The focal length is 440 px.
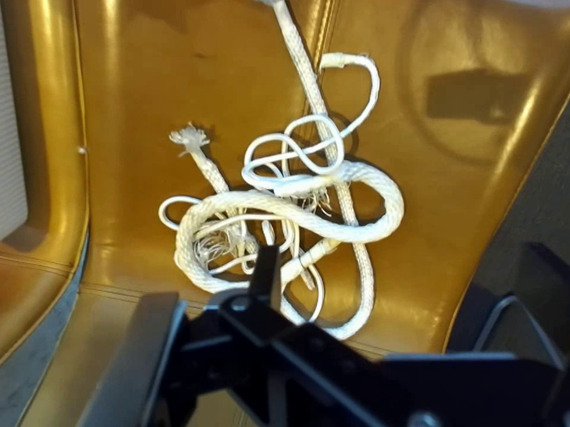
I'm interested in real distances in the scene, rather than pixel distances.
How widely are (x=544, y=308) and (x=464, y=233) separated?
328 millimetres

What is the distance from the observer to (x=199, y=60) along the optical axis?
16.37 inches

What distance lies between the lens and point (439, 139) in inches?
16.25

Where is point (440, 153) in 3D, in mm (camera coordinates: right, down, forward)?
(153, -59, 418)

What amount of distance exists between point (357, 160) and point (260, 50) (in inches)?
5.47

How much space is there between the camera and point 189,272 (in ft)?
1.616

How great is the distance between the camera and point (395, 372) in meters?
0.084

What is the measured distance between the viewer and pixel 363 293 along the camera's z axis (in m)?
0.488

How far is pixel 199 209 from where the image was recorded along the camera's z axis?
465 mm

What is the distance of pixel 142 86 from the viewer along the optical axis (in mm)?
433

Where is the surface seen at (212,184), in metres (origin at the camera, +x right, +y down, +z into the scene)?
(-0.075, -0.030, 0.465)

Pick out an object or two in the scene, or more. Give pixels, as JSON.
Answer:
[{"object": "cords", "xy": [323, 224]}]

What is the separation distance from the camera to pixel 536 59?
1.206 feet

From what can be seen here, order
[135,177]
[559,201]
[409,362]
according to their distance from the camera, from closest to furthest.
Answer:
[409,362] → [135,177] → [559,201]

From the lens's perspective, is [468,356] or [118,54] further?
[118,54]

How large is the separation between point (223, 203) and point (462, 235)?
25.4cm

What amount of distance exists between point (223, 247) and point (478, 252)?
278 mm

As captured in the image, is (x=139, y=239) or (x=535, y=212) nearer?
(x=139, y=239)
